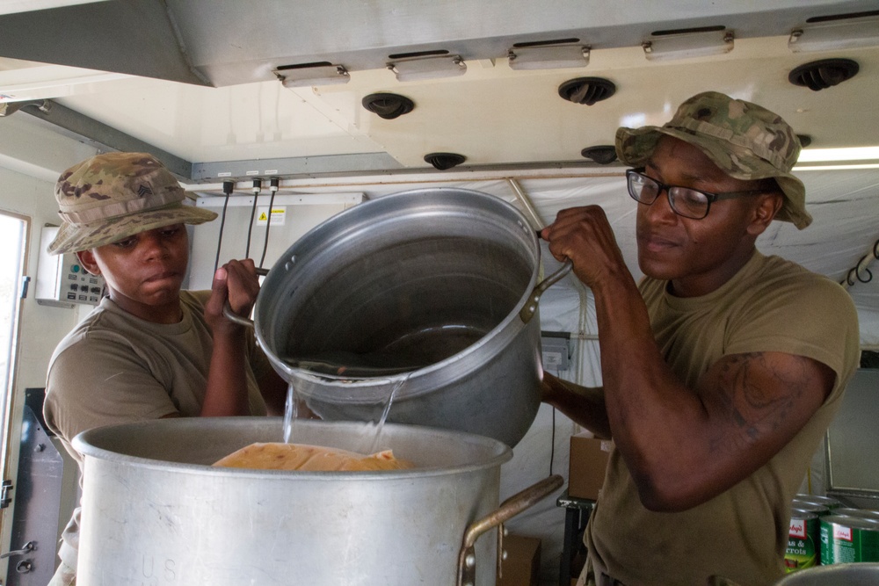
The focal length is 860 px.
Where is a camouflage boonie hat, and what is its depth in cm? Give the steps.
Pixel: (729, 144)
Edge pixels: (620, 128), (804, 186)
Apparent span = sqrt((804 - 620)^2 + (186 - 128)^2) = 193 px
Real span: about 26.1 cm
Distance from the camera = focal length * real span / apparent span = 860 * 26.1 / 193 = 116.3 cm
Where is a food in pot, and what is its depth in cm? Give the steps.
Pixel: (308, 459)
Edge pixels: (217, 460), (410, 462)
Apparent span = sqrt((410 - 217)^2 + (462 - 460)^2) = 193 px
Real span: about 20.6 cm
Distance from the camera = focal length * real span / apparent span = 860 * 20.6 / 193 = 91.8 cm
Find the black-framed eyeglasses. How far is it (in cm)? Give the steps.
Pixel: (677, 195)
Edge pixels: (628, 184), (765, 191)
Apparent span = sqrt((765 - 628)^2 + (191 - 184)^2) = 137 px
Real span: about 18.8 cm
Distance from the camera = focal length * real span / apparent span = 860 * 18.8 / 137 = 118.0 cm
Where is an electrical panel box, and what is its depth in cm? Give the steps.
Pixel: (64, 278)
Edge pixels: (39, 238), (91, 305)
Apparent span = sqrt((91 - 39)^2 + (305 - 238)^2) = 85 px
Real span: about 23.6 cm
Distance from the camera = focal length * real span / apparent span = 860 * 23.6 / 85 = 238.8 cm
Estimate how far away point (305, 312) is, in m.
1.262
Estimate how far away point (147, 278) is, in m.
1.382
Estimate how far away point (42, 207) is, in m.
2.398
